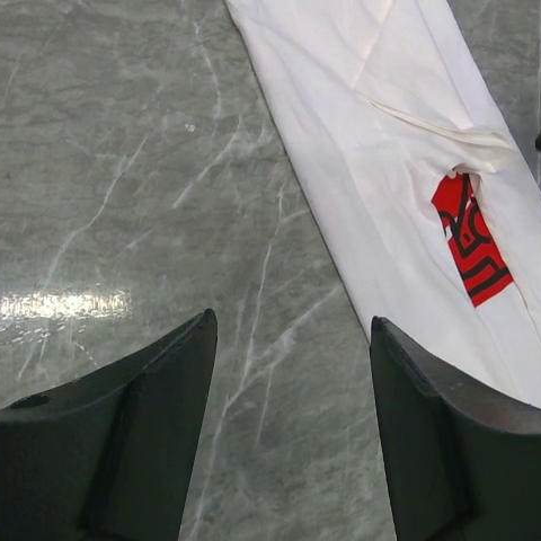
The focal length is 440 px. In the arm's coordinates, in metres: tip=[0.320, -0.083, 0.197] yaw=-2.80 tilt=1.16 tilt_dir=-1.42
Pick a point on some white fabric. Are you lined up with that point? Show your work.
White fabric: pixel (382, 106)
Going straight down, the gripper lands at: (199, 352)
Offset right in the image ≈ 0.148 m
Offset up in the image ≈ 0.229 m
Image right, in the arm's axes = (cos(yaw), sin(yaw)) = (cos(-2.80), sin(-2.80)) = (-0.942, -0.335)
Image up, in the arm's axes = (-sin(yaw), cos(yaw)) = (0.335, -0.942)
Move = offset right · image right + offset up · image up = 0.148 · (-0.942, -0.335) + 0.229 · (0.335, -0.942) = (-0.063, -0.265) m
Target = tip + move = (0.320, -0.083) + (-0.063, -0.265) = (0.257, -0.348) m
Distance to move = √((-0.063)² + (-0.265)²) = 0.272 m
Lined up (within 0.02 m)? 0.272 ≥ 0.02, so no
